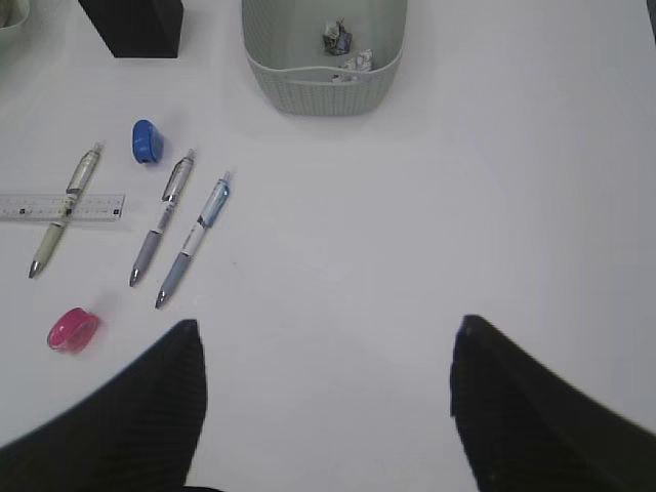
Relative to the surface at (395,314), how far back does the surface at (340,27) sit? Use centimeters. Round it. Digits only.
Answer:
9
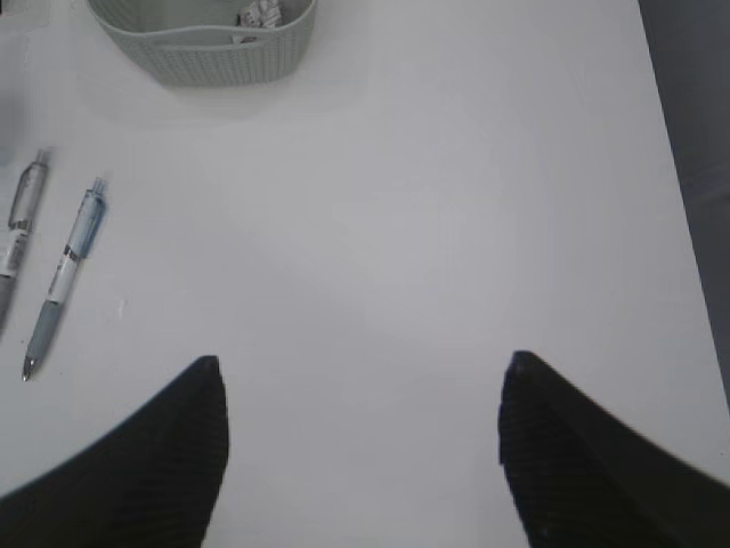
Relative to the surface at (207,392), how far back does the surface at (592,377) sit? Use centimeters. Round it. Digits only.
Answer:
33
